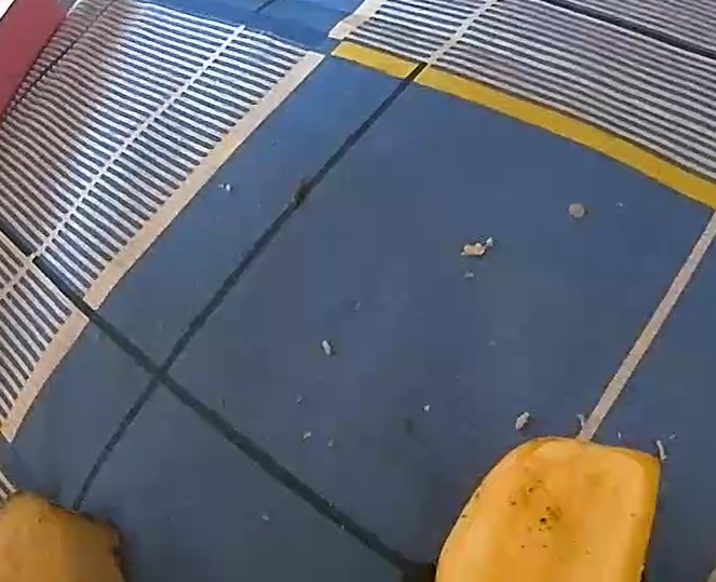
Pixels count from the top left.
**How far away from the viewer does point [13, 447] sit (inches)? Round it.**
7in or so.

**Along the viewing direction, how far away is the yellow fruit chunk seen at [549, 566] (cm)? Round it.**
9cm, roughly.

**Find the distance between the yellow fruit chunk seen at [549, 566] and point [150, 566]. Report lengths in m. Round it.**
Looks like 0.09m.

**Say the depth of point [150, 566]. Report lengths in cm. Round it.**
14cm from the camera.

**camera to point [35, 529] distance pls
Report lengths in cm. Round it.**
That's 13cm.

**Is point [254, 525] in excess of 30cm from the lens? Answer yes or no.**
no

